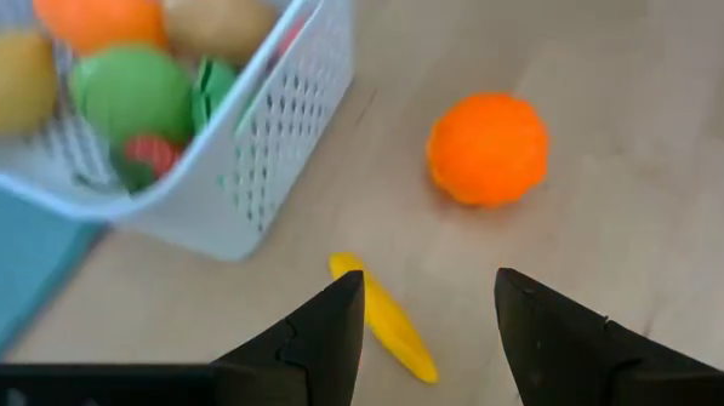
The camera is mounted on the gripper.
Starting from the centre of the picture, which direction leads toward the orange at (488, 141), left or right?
right
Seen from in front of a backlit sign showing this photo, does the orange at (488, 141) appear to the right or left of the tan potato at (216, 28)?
right
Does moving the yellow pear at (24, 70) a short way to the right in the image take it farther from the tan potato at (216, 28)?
no
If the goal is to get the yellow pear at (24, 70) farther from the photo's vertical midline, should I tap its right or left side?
right
